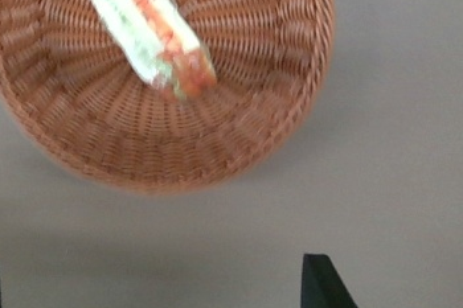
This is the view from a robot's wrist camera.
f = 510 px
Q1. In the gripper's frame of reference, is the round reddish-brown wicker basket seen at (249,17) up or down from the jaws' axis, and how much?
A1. You'd move 7.2cm up.

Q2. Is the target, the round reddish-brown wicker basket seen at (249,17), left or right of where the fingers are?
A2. From what I can see, right.

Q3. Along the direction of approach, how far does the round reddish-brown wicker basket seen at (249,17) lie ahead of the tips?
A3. The round reddish-brown wicker basket seen at (249,17): 31.7cm.

